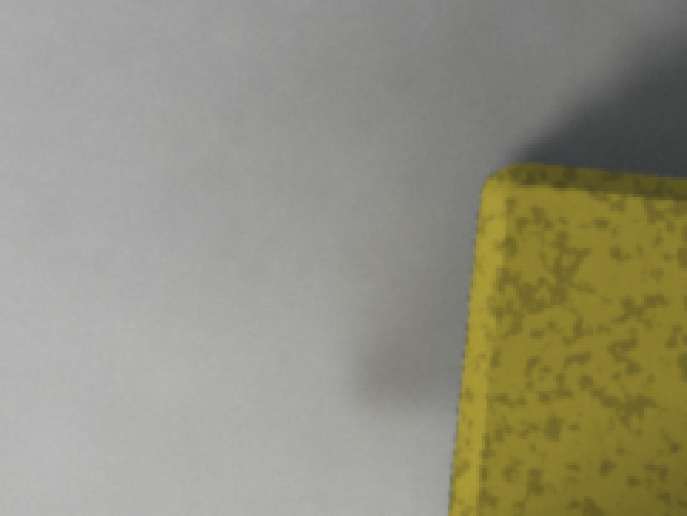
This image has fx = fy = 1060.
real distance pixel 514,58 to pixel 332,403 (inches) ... 2
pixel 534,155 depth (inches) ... 5
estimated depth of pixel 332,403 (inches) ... 5
